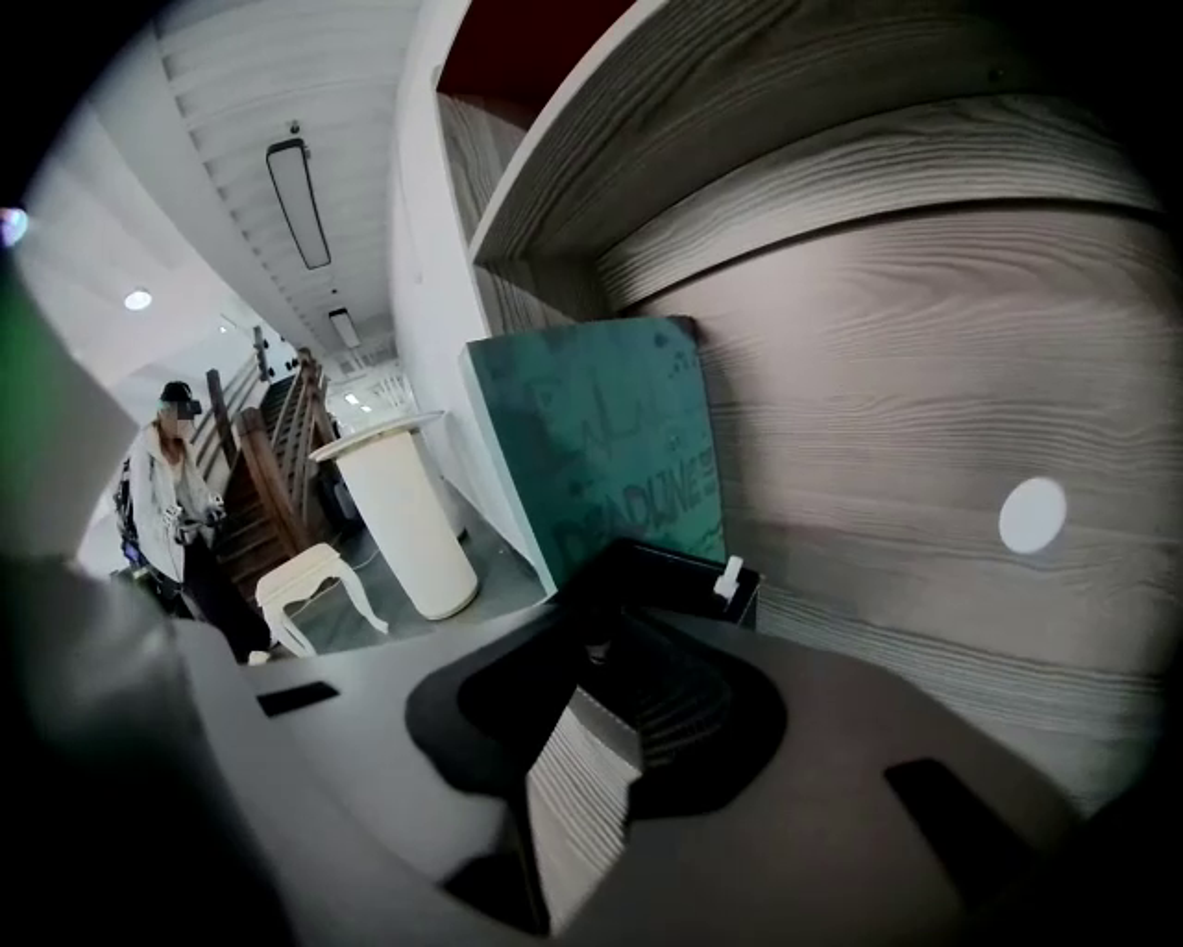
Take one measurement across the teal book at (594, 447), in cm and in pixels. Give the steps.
Real size ≈ 13.0 cm
Endpoints: (572, 323), (612, 540)
Apparent size = √((612 − 572)² + (540 − 323)²) = 221 px
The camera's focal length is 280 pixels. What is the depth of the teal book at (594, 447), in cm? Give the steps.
Depth = focal length × real size / apparent size = 280 × 13.0 / 221 = 16.5 cm
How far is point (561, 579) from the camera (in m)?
0.16
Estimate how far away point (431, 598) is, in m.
0.99
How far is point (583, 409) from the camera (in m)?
0.15
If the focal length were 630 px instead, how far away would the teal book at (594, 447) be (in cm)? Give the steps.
Depth = focal length × real size / apparent size = 630 × 13.0 / 221 = 37.1 cm
